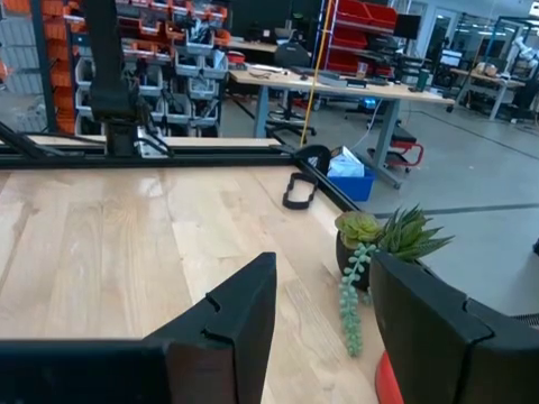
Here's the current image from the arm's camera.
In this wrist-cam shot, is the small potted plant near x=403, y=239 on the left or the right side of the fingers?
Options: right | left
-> right
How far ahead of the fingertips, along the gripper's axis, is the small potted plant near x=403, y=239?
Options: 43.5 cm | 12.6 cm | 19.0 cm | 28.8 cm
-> 28.8 cm
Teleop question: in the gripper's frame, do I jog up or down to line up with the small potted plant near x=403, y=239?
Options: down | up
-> down
